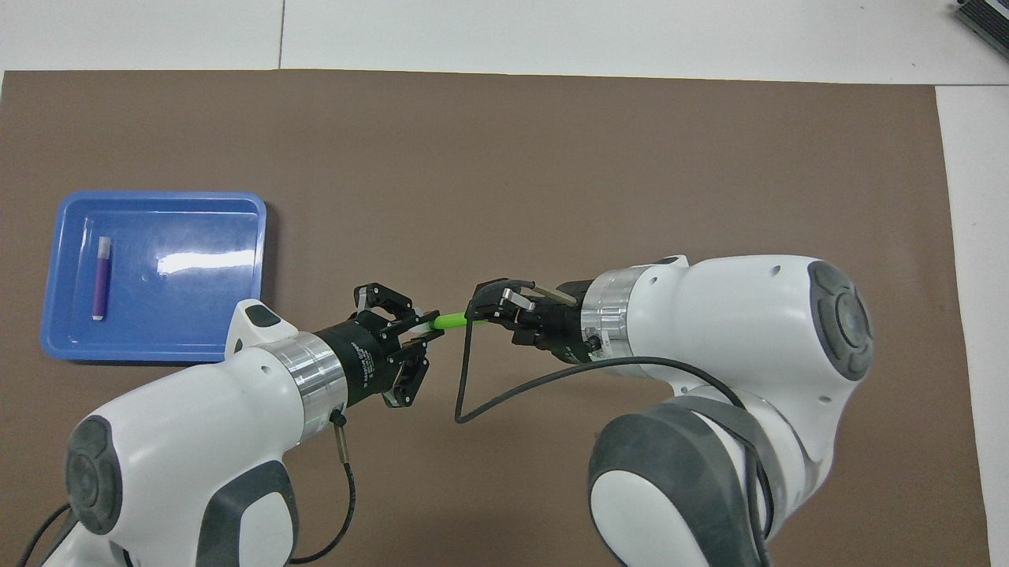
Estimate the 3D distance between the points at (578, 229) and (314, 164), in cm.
45.3
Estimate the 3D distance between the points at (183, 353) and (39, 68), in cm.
57.9
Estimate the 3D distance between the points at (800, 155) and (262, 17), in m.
0.96
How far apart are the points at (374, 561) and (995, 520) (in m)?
0.96
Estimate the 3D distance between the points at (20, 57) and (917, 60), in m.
1.56
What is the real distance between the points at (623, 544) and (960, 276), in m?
0.91
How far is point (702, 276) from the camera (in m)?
0.35
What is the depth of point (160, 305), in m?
0.86
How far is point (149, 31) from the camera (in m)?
0.94
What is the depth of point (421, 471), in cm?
84.1
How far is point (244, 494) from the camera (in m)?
0.37
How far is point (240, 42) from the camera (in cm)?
93.6
